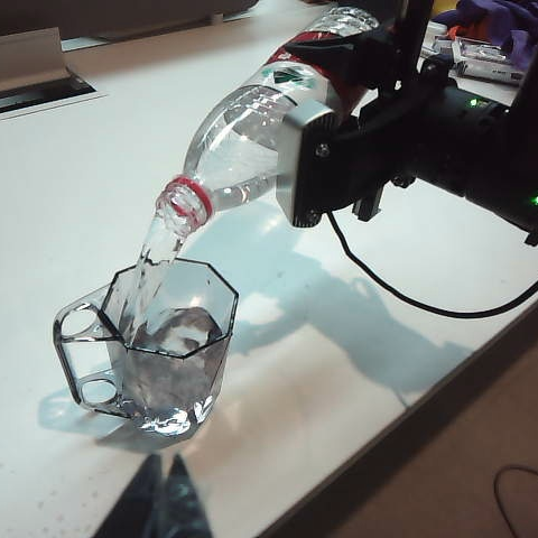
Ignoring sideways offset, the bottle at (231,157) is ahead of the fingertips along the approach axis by 22.6cm.
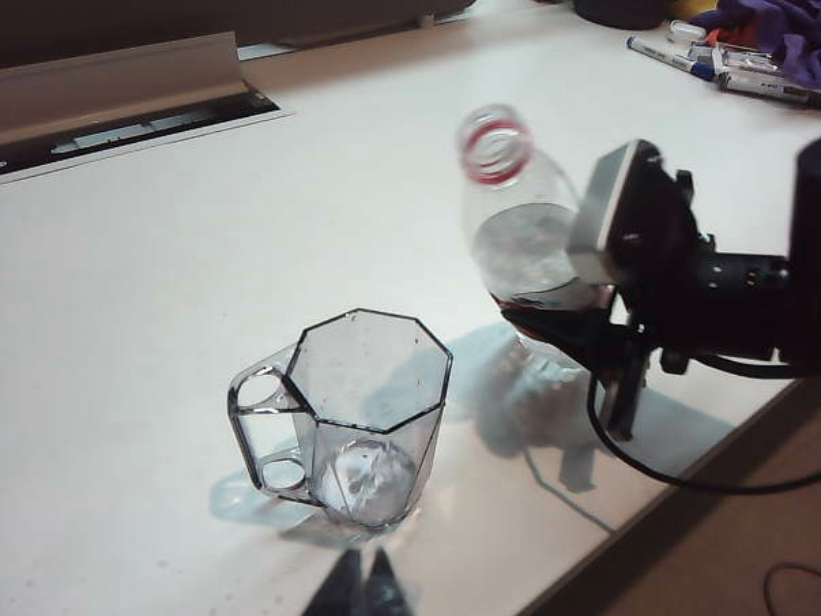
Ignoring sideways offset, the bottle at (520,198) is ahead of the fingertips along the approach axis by 24.4cm.
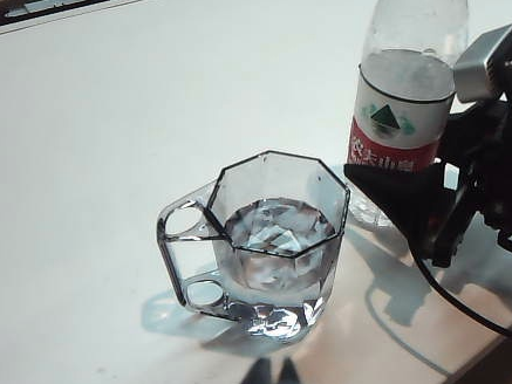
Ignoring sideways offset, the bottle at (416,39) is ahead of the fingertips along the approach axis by 24.3cm.
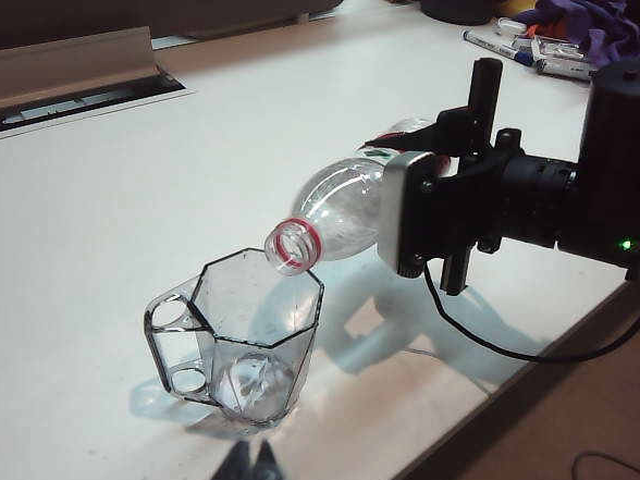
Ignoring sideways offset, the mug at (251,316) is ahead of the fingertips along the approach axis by 21.5cm.
